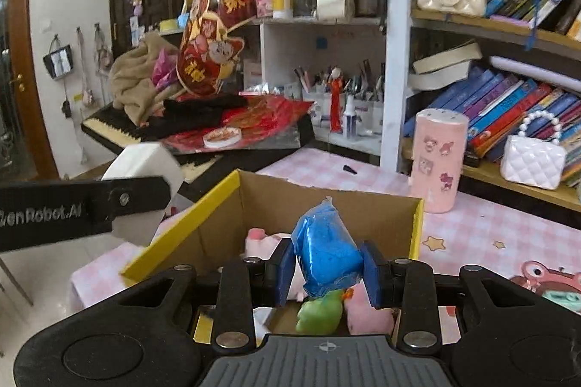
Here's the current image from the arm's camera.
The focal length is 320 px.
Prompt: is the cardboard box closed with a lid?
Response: no, it's open

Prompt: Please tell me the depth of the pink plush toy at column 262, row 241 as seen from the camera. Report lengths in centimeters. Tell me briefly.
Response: About 34.2cm from the camera.

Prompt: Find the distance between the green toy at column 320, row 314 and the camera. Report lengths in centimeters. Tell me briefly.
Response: 29.1cm or so.

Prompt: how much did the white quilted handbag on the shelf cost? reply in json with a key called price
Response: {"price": "can't tell from the photo"}

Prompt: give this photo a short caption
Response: gripper holding a blue item over a toy box

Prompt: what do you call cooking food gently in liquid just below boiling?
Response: simmering

